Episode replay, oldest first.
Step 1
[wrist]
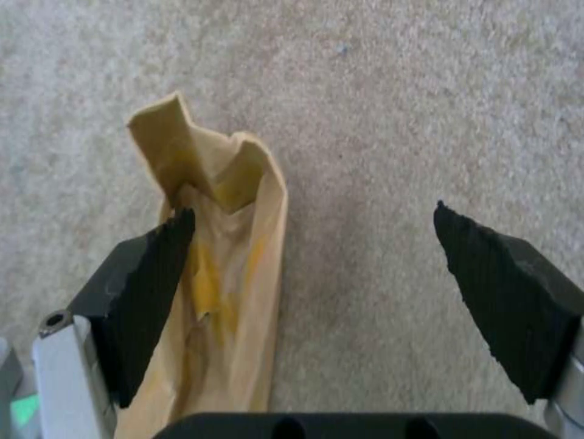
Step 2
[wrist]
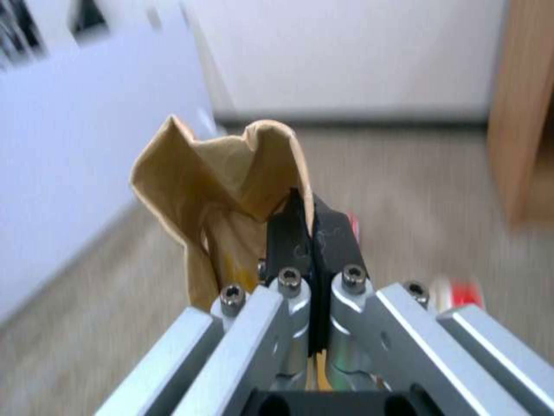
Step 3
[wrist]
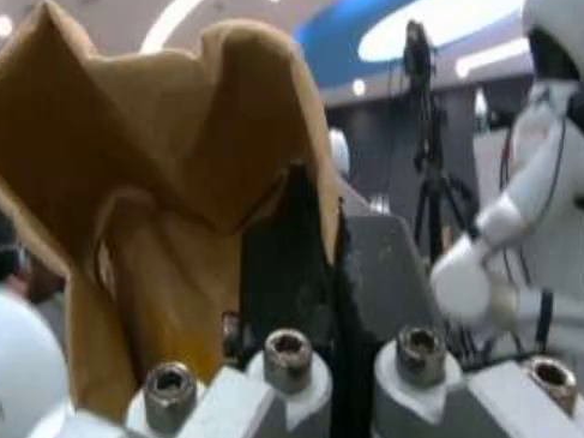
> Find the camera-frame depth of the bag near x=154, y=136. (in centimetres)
15.0
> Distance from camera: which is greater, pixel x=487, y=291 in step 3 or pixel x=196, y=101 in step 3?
pixel x=487, y=291 in step 3
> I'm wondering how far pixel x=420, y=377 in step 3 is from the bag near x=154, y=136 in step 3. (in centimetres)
8.8
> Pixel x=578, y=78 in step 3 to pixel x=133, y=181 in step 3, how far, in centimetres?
129.1
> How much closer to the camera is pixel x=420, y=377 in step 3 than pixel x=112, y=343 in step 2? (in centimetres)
50.9
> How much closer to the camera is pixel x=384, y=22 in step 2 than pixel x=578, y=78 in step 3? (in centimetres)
42.1
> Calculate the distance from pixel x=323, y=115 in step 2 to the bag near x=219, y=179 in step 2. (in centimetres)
96.4
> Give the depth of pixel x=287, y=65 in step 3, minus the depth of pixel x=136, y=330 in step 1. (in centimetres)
4.4
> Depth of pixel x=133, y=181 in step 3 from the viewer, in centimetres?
16.1
